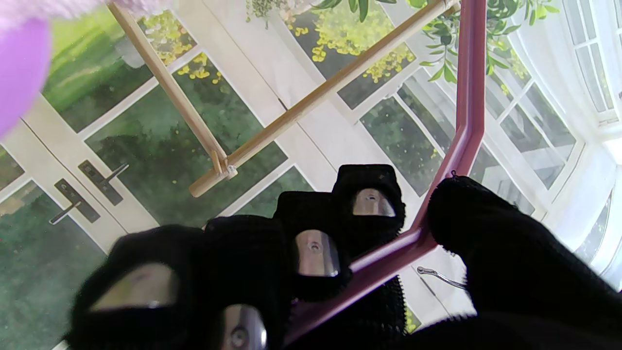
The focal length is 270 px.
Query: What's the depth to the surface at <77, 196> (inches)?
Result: 14.7
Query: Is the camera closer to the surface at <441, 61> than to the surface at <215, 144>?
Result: No.
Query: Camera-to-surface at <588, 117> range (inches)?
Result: 23.1
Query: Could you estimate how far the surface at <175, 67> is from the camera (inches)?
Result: 15.2
